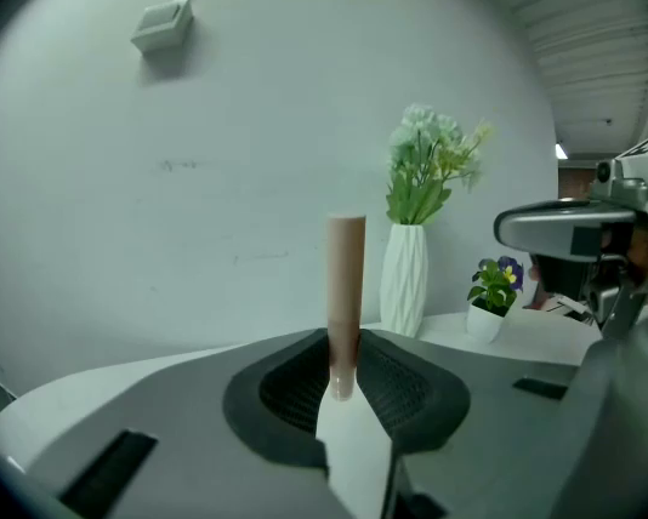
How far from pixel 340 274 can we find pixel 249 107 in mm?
299

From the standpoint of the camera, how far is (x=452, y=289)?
1.434ft

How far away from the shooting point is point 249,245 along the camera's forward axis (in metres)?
0.28

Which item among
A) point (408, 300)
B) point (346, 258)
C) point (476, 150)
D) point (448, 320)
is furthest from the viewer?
point (448, 320)

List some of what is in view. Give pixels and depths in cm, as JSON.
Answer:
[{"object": "slim pinkish-brown makeup tube", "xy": [346, 295], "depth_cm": 8.9}]

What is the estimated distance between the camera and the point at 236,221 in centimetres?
26.8

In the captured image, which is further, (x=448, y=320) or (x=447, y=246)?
(x=447, y=246)

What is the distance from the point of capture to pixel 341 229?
0.08 metres

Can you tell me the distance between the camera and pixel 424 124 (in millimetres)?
149

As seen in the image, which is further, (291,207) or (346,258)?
(291,207)

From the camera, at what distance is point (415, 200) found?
8.50 inches

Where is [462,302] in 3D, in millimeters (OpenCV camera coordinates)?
(418, 141, 467)

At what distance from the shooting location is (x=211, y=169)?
9.24 inches

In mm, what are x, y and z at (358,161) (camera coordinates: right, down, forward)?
(58, -169, 285)

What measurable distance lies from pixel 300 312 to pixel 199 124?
14.11 inches

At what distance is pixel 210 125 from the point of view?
212mm

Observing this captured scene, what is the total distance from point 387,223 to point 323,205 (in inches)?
5.20

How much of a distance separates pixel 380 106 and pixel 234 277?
40.2 cm
